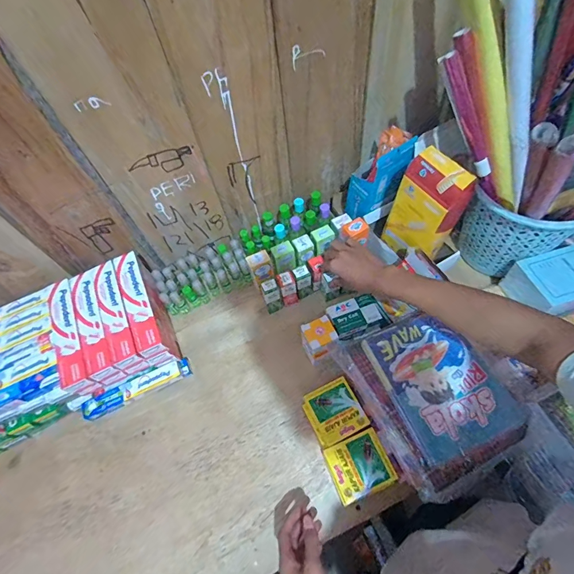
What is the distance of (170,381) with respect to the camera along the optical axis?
684mm

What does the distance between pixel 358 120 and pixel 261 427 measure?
66.8cm

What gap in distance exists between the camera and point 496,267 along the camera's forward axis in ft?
2.432

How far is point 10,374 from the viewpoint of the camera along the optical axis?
24.61 inches

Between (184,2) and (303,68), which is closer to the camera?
(184,2)

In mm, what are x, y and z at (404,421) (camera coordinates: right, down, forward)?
(181, 207, 544)

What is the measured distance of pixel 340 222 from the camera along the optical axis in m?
0.740

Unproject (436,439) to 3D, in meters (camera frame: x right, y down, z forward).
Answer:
(0.223, 0.228, 0.525)

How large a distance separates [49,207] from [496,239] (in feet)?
2.728

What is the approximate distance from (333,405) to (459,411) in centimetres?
20.3

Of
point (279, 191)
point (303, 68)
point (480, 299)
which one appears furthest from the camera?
point (279, 191)

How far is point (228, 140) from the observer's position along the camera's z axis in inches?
26.91

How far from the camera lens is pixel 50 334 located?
2.130 ft

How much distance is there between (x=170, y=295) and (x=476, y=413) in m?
0.609

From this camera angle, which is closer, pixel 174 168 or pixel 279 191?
pixel 174 168

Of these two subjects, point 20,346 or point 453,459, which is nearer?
point 453,459

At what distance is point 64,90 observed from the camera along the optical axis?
1.671 feet

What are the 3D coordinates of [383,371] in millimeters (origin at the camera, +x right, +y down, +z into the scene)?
(160, 139, 582)

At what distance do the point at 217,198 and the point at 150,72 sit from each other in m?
0.276

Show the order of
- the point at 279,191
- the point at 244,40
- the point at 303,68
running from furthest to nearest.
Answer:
1. the point at 279,191
2. the point at 303,68
3. the point at 244,40

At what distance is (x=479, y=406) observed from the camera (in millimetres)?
545

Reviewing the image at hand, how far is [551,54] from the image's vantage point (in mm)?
557

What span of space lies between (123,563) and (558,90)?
1089 mm
